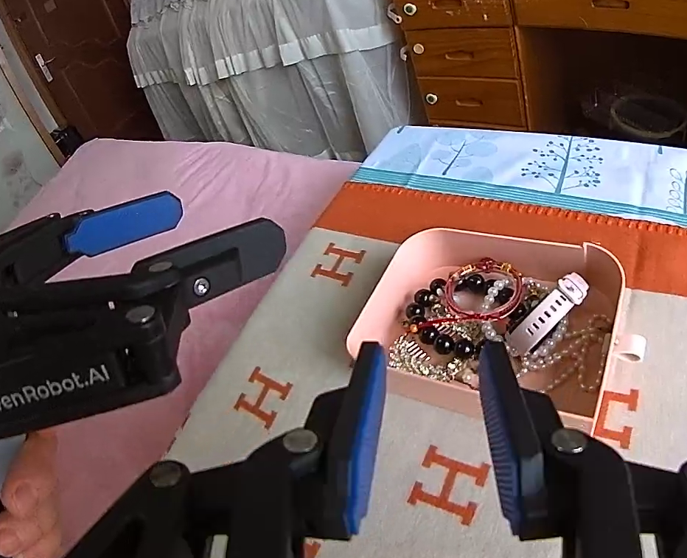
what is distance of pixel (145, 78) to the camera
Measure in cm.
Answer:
195
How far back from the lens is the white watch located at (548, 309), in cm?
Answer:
25
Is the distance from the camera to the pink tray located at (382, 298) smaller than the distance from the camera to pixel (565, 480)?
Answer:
No.
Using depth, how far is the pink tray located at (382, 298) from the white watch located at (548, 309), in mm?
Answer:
131
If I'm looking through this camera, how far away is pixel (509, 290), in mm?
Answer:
323
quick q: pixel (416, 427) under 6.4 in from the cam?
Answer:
No.
